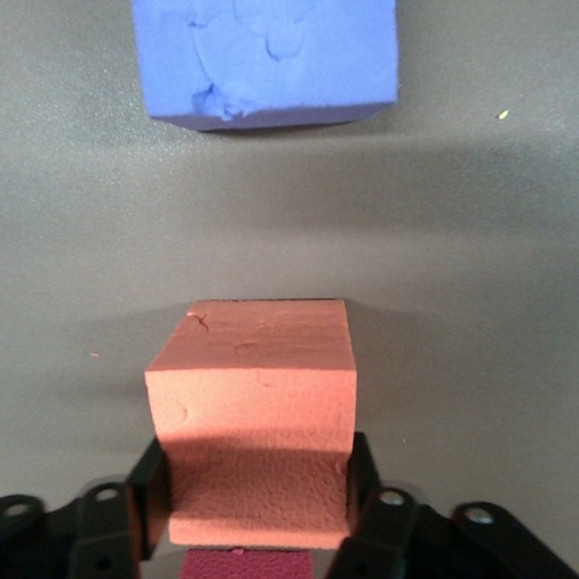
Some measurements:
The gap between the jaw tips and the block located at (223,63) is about 129 mm.
